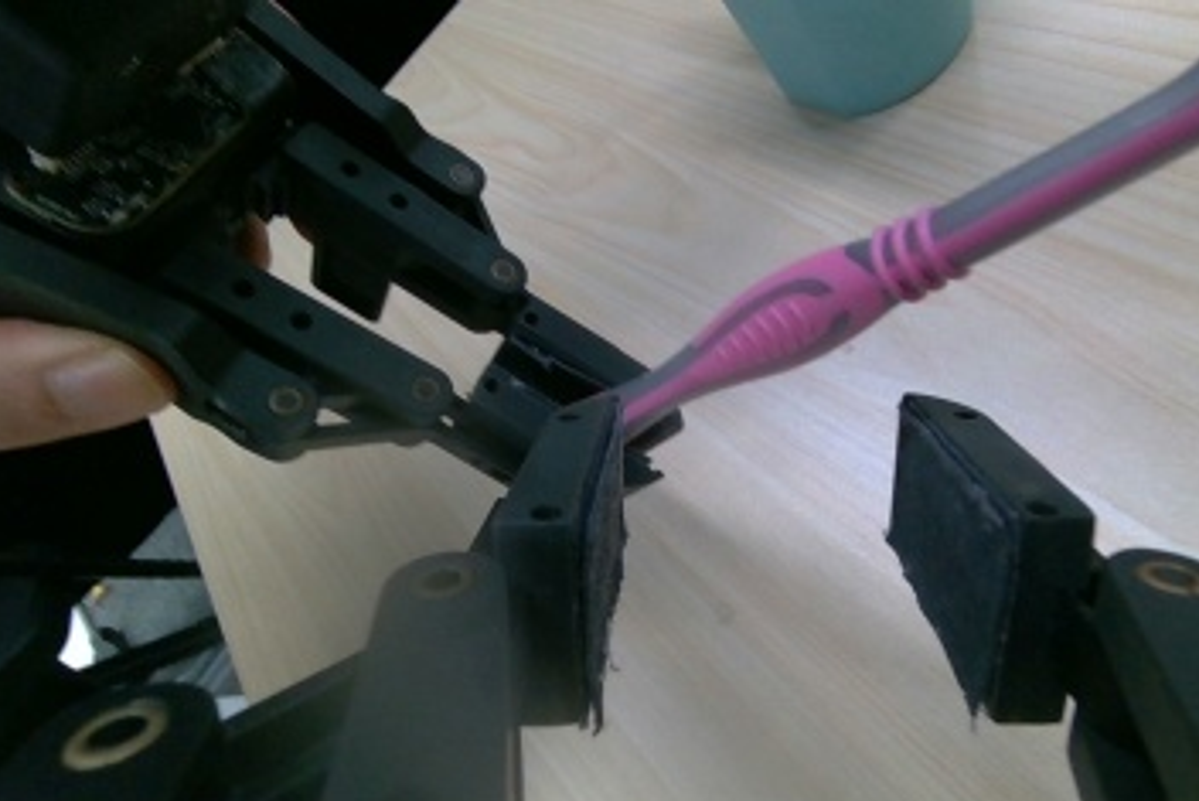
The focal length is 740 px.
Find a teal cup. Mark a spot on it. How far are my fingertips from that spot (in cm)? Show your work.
Where the fingertips would meet: pixel (752, 451), depth: about 11.2 cm
Teal cup: pixel (853, 52), depth: about 23.9 cm
Ahead = object depth - fingertip depth = 23.9 - 11.2 = 12.7 cm
Right of the fingertips: about 4.3 cm
Down from the fingertips: about -12.1 cm
Straight-line distance = sqrt(ahead^2 + right^2 + down^2) = sqrt(12.7^2 + 4.3^2 + (-12.1)^2) = 18.1 cm
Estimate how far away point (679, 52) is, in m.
0.326
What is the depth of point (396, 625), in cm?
6.3
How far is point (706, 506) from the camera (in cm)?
22.2
